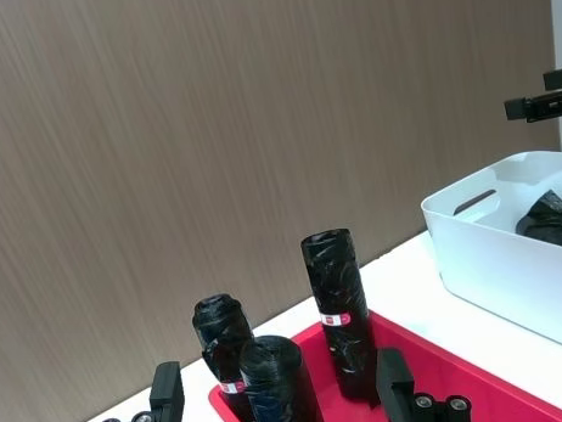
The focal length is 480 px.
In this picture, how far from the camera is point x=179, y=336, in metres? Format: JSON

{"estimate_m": 0.586}

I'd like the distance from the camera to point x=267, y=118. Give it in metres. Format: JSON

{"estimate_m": 0.591}

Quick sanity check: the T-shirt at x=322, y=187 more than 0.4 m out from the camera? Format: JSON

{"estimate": null}

